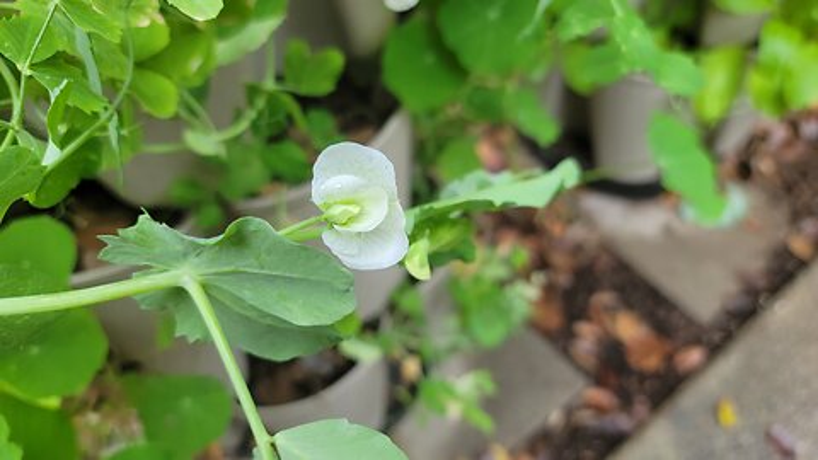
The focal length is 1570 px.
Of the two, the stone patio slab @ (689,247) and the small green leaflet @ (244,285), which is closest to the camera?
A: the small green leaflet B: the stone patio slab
A
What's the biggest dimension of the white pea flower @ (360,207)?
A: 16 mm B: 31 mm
B
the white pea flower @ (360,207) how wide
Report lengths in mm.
18 mm
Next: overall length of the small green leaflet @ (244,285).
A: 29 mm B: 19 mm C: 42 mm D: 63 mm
D
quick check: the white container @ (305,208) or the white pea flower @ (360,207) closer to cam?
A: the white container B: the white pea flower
B
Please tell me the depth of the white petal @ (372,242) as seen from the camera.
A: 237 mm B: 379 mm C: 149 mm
B
